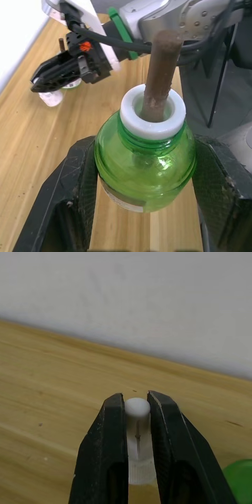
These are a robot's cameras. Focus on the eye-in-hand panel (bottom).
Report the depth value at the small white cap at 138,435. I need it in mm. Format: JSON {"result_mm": 95}
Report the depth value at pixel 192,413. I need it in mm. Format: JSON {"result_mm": 154}
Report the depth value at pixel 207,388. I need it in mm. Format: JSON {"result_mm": 168}
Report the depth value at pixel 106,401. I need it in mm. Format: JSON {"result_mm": 85}
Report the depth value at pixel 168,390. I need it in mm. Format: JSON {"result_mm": 166}
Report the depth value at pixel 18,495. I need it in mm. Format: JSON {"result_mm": 117}
